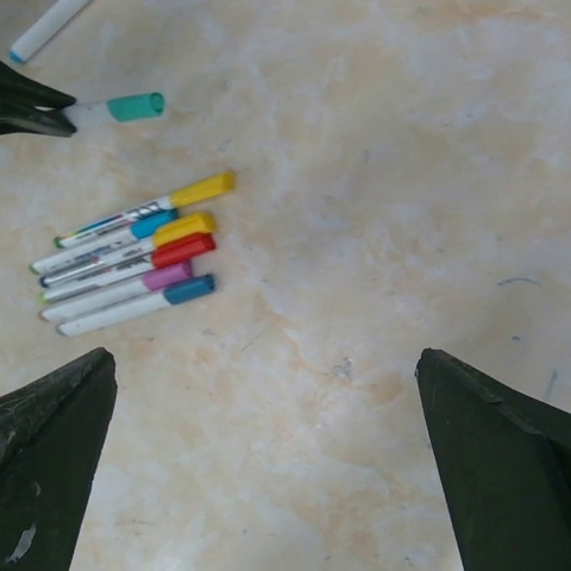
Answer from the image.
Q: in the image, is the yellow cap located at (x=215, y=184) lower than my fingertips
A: No.
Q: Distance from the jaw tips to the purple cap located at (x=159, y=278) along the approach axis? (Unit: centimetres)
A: 13.0 centimetres.
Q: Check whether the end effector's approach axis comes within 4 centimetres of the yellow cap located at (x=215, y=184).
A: No.
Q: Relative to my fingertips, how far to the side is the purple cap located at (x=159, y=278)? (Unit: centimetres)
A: Left: 7.3 centimetres.
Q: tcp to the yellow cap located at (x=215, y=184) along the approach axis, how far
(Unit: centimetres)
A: 16.6 centimetres.
